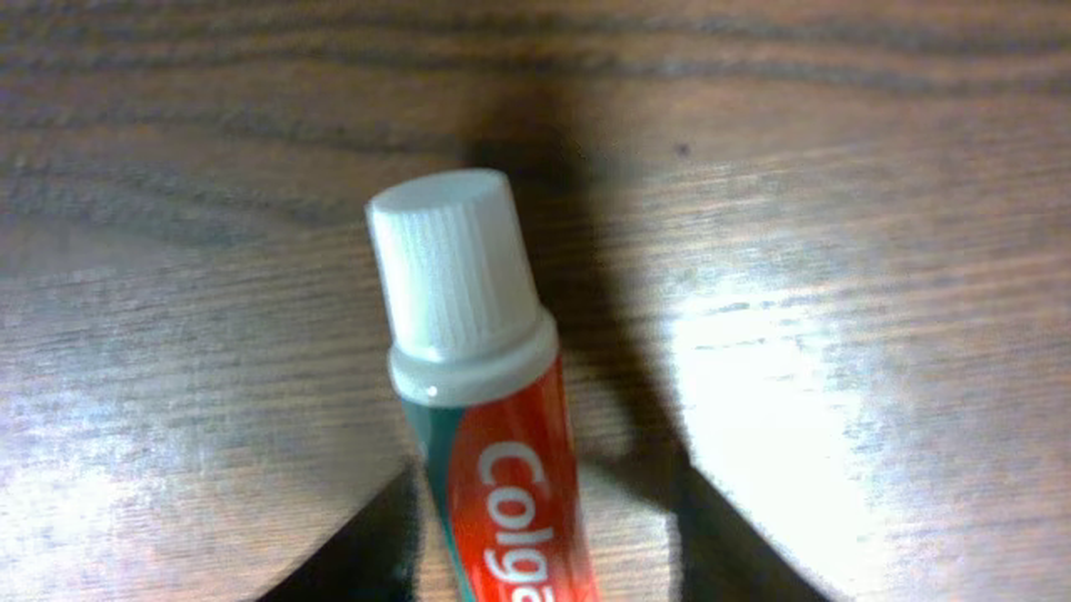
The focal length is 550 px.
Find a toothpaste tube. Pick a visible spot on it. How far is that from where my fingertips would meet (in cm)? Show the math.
Where the fingertips would meet: at (529, 498), depth ≈ 9.5 cm
Toothpaste tube: at (474, 350), depth ≈ 6.2 cm
Ahead = object depth - fingertip depth = 6.2 - 9.5 = -3.3 cm
Right of the fingertips ≈ -0.6 cm
Down from the fingertips ≈ -2.9 cm
Total distance = √(ahead² + right² + down²) = √((-3.3)² + (-0.6)² + (-2.9)²) = 4.4 cm
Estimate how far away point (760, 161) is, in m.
0.074
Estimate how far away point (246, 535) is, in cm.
10.1
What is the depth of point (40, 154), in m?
0.072
